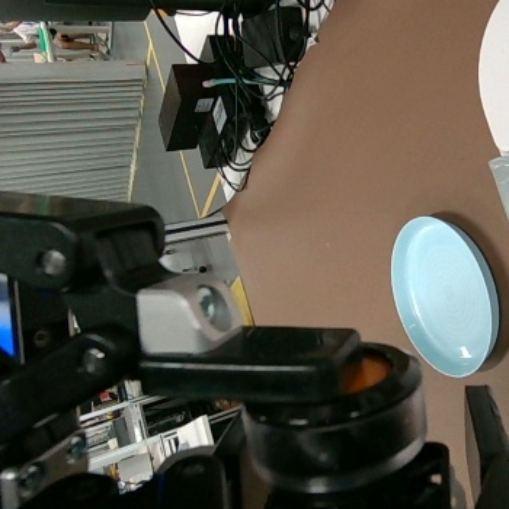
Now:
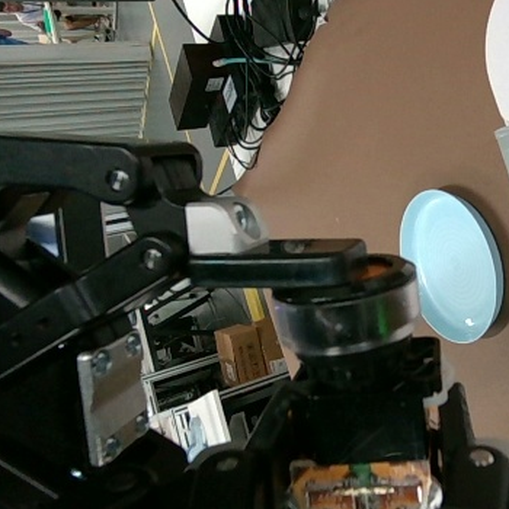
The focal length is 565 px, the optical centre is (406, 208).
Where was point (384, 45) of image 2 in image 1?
[375, 67]
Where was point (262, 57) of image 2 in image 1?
[252, 78]
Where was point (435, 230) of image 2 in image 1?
[428, 258]
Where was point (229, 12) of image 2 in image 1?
[218, 32]
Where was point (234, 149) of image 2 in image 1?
[224, 170]
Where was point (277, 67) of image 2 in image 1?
[267, 88]
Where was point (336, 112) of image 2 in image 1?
[327, 135]
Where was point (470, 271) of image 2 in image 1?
[464, 301]
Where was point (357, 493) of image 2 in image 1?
out of view
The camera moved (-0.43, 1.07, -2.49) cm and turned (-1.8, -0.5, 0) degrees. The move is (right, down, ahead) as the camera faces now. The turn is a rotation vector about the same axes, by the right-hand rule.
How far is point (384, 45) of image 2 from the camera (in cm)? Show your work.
In image 1: (375, 67)
Lens distortion: small
With the camera's turn undone = (375, 67) rotated by (1.8, 0.5, 0) degrees = (380, 48)
Disparity in x = 380 - 384 = -4 px, too small to triangulate
Estimated depth ~ 72.0 cm
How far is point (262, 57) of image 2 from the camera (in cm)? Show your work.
In image 1: (252, 78)
Lens distortion: small
With the camera's turn undone = (252, 78) rotated by (1.8, 0.5, 0) degrees = (256, 59)
Disparity in x = 256 - 262 = -6 px, too small to triangulate
Estimated depth ~ 102.4 cm
